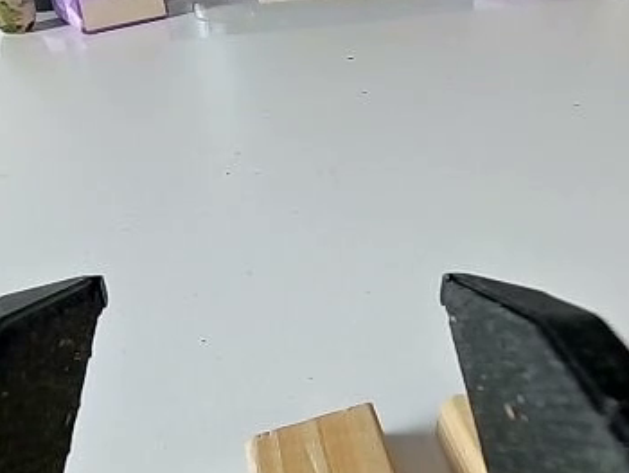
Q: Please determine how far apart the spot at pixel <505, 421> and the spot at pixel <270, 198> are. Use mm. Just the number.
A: 216
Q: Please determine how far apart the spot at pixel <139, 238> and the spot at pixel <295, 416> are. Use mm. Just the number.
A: 131
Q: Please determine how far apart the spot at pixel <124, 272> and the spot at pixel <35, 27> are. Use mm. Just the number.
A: 540
